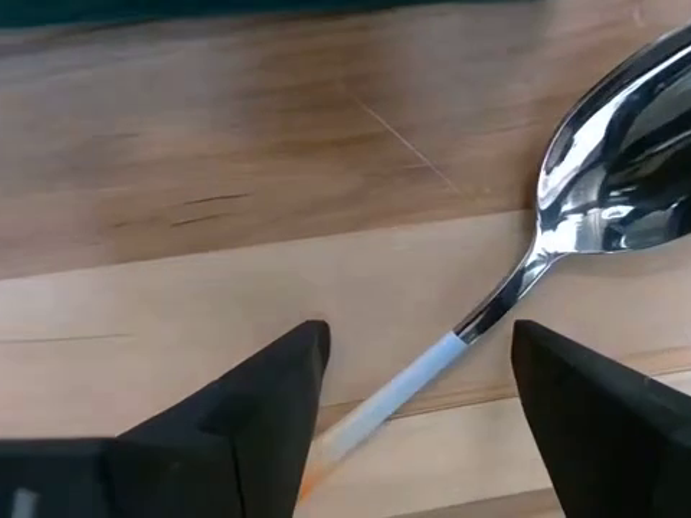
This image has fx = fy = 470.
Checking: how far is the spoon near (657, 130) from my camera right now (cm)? approximately 9 centimetres
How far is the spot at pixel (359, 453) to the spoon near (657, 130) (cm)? approximately 10 centimetres
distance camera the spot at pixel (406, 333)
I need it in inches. approximately 4 inches
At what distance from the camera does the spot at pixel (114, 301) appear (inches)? approximately 4 inches
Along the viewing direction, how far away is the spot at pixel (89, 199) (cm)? approximately 9 centimetres
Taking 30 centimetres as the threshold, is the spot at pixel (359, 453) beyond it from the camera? nope
